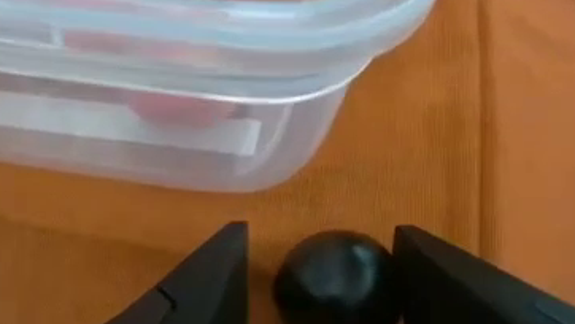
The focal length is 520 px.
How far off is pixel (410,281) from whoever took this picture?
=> 9.8 centimeters.
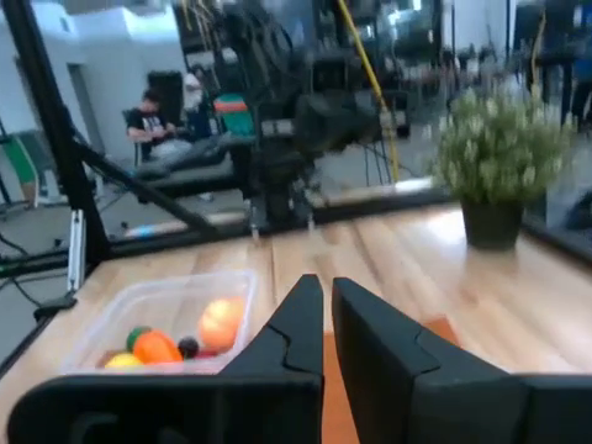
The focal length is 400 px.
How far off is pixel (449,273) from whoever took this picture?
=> 54.1 centimeters.
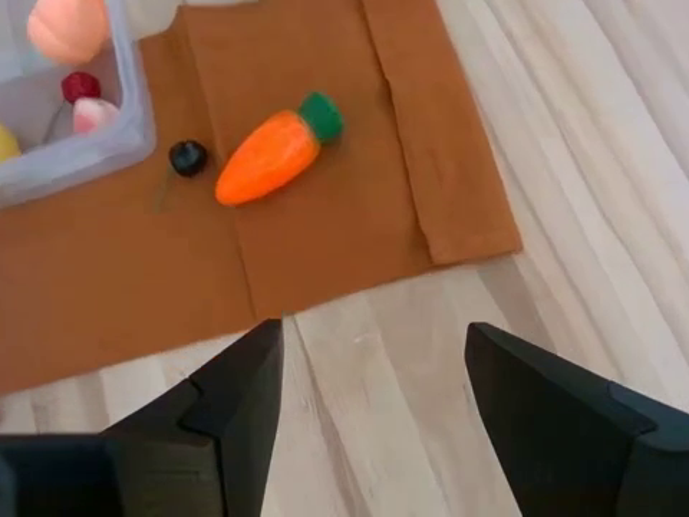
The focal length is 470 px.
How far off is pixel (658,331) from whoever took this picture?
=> 27.8 centimeters.
